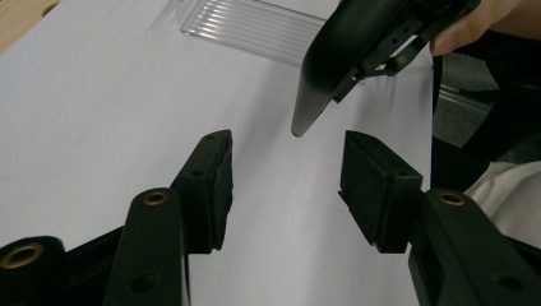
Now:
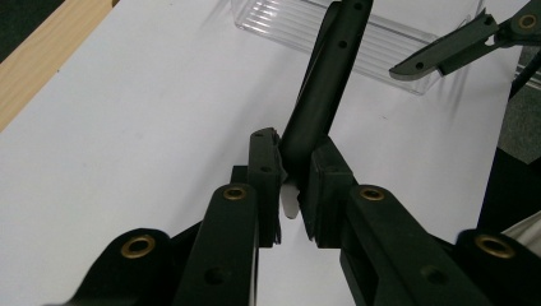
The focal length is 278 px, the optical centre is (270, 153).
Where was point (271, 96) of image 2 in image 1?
[223, 94]
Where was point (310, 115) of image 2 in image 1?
moved
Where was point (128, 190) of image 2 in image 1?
[64, 201]
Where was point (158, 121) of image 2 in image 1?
[101, 125]
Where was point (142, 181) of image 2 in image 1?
[82, 190]
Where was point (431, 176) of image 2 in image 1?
hidden
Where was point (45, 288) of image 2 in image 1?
out of view
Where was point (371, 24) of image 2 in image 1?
[312, 30]
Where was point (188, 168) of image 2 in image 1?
[137, 171]
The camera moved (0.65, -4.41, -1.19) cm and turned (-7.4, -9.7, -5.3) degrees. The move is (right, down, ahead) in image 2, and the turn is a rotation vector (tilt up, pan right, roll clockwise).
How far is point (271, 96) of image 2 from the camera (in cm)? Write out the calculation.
In image 1: (223, 94)
Lens distortion: small
Without the rotation = (223, 94) rotated by (7.4, 9.7, 5.3) degrees = (277, 54)
Disparity in y = 54 − 96 = -42 px
Pixels from centre = 54 − 153 = -99 px
Depth = (focal length × move down − pixels from centre × move ahead) / disparity = (278 × (-4.41) − (-99) × (-1.19)) / (-42) = (-1225.98 − 117.81) / (-42) = -1343.79 / (-42) = 32.0 cm
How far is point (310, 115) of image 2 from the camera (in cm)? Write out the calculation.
In image 1: it moved, so can't triangulate
Depth by eye ≈ 7.9 cm
